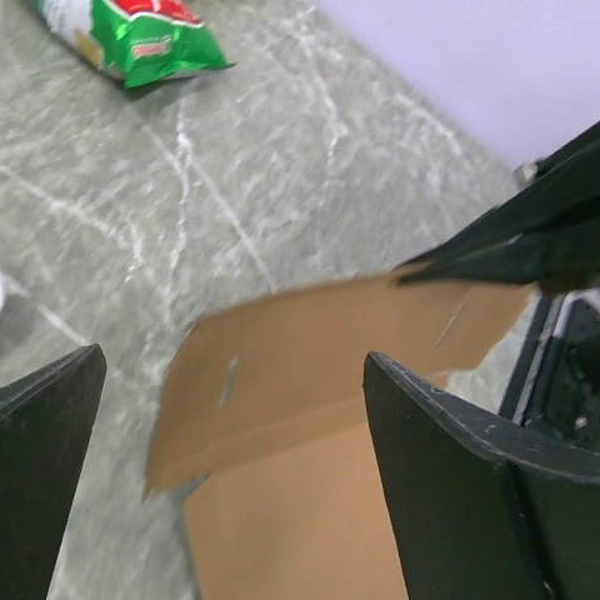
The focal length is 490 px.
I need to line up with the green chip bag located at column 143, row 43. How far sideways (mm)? left by 94 millimeters
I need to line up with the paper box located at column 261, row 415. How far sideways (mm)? right by 12 millimeters
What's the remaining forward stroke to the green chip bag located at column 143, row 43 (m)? 0.367 meters
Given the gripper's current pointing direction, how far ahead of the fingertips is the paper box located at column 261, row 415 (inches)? 2.8 inches
